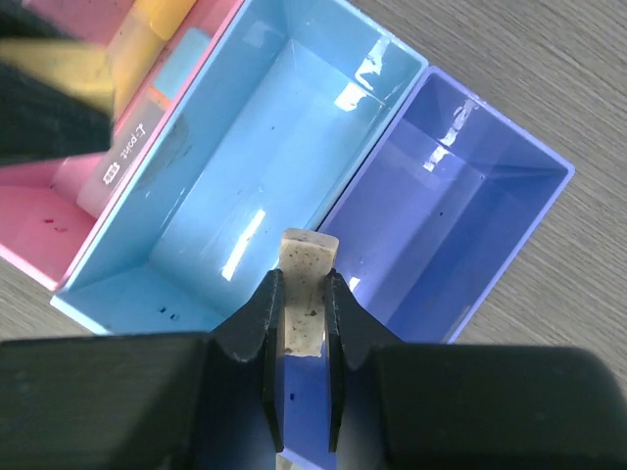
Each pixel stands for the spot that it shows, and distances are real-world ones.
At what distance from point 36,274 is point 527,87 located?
266 mm

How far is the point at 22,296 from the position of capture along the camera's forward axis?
23.4 cm

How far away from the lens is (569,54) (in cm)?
21.9

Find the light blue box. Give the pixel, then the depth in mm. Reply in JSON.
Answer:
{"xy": [245, 166], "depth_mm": 224}

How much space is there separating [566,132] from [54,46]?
0.248 m

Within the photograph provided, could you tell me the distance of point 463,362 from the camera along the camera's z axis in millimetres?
33

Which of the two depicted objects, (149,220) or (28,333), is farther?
(28,333)

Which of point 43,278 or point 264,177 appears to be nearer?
point 43,278

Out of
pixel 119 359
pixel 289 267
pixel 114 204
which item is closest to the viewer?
pixel 119 359

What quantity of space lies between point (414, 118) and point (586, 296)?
151mm

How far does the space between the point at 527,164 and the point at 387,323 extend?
114 mm

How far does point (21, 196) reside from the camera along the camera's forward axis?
0.653 feet

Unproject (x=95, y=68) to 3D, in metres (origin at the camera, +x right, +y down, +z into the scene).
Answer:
(-0.053, -0.040, 0.092)

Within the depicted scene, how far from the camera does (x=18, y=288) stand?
0.234 meters

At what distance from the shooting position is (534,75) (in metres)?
0.220

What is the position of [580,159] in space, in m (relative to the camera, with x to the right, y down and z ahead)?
(0.156, -0.044, 0.224)

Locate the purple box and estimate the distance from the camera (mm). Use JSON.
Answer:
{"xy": [460, 225], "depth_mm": 215}

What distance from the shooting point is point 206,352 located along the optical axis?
40 millimetres

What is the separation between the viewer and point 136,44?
0.198 m
